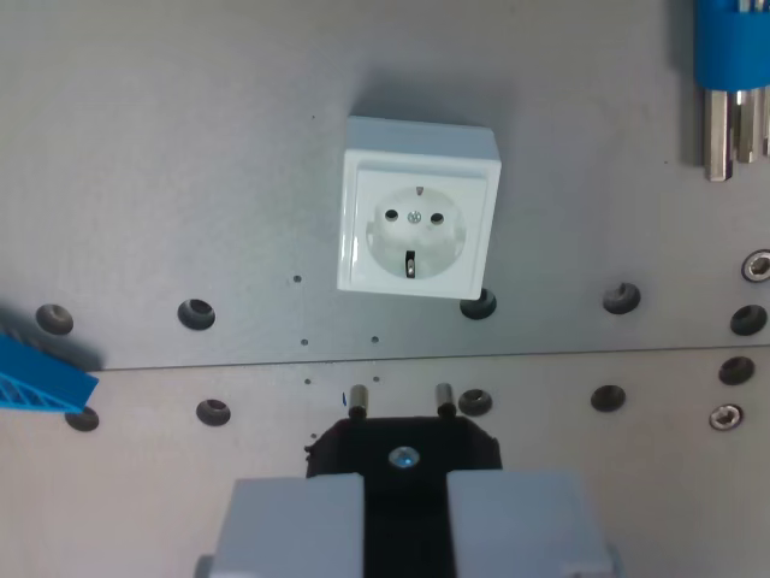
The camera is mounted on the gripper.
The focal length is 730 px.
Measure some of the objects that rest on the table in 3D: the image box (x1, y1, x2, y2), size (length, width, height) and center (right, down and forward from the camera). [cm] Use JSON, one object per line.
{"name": "white power socket", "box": [337, 117, 500, 300], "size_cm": [6.1, 5.9, 5.1], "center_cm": [1.2, -3.6, 30.9]}

